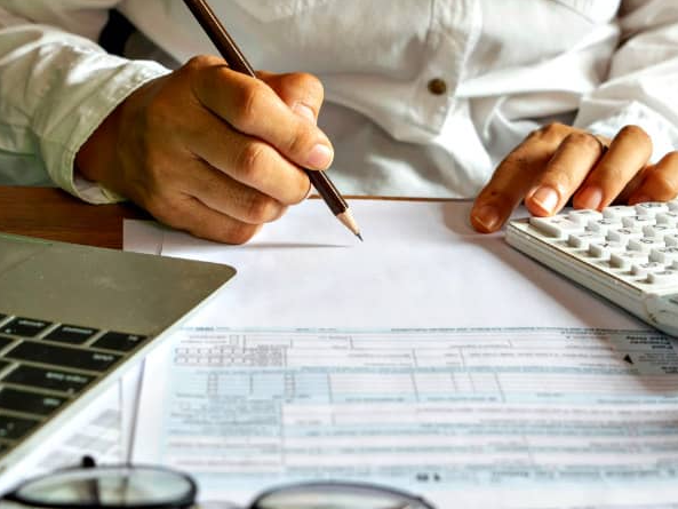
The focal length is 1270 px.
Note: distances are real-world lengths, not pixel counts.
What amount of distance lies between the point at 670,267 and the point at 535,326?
0.09 metres

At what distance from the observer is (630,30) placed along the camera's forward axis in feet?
3.93

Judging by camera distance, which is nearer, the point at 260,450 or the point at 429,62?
the point at 260,450

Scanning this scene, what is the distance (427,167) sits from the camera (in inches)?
43.3

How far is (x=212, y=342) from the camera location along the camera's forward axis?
0.63 metres

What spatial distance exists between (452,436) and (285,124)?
272 mm

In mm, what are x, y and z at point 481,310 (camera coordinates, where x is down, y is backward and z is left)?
(30, -679, -77)

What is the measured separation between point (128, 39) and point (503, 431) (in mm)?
720

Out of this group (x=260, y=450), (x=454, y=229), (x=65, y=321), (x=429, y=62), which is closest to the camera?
(x=260, y=450)

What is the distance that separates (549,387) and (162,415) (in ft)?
0.59

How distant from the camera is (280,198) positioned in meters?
0.77

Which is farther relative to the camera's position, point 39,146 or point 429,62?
point 429,62

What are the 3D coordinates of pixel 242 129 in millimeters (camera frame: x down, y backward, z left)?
(-74, -757, 57)

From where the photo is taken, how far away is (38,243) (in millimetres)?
723

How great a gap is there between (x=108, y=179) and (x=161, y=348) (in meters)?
0.25

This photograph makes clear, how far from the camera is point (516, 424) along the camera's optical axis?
21.8 inches

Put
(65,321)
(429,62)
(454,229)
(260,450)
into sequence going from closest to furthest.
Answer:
(260,450) → (65,321) → (454,229) → (429,62)

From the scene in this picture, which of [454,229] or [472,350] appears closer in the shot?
[472,350]

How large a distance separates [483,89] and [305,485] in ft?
2.17

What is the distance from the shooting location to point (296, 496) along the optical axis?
0.48 m

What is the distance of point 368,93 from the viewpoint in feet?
3.52

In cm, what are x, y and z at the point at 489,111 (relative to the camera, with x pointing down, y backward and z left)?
(-13, -112, -13)

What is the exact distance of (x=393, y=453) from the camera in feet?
1.73
